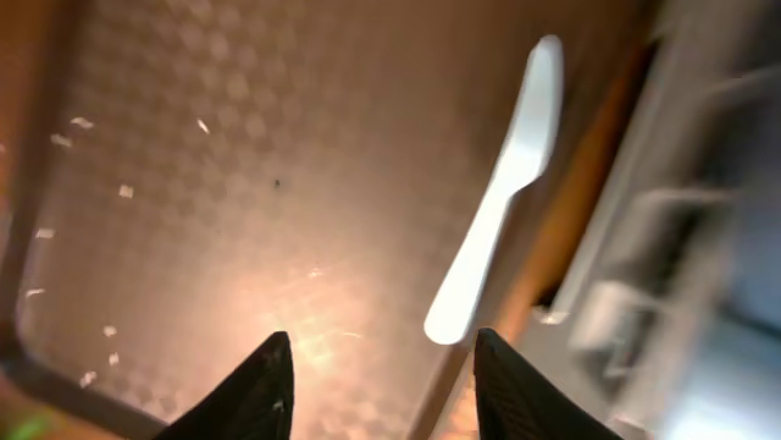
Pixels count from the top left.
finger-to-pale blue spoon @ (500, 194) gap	146 mm
